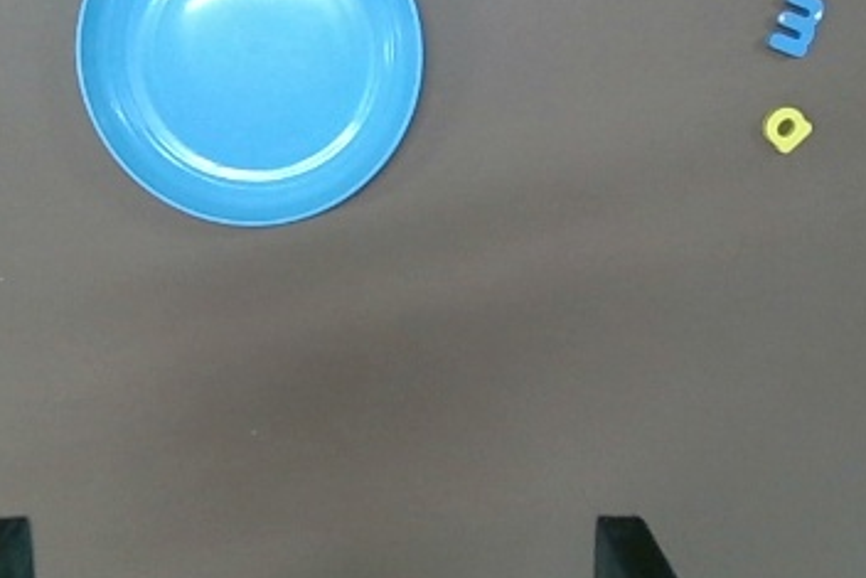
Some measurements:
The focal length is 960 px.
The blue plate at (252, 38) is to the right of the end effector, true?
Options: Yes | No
No
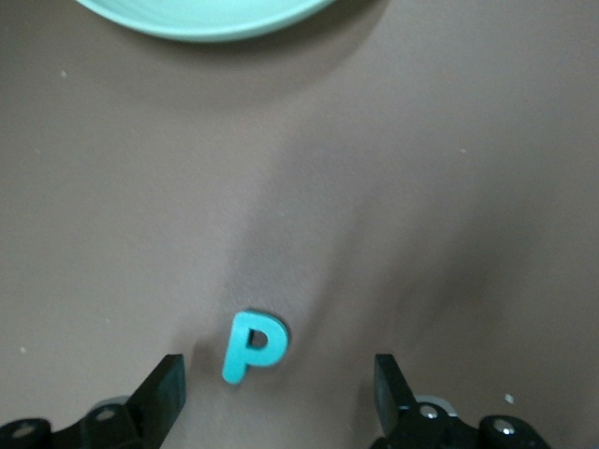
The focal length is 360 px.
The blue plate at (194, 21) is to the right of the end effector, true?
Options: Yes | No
No
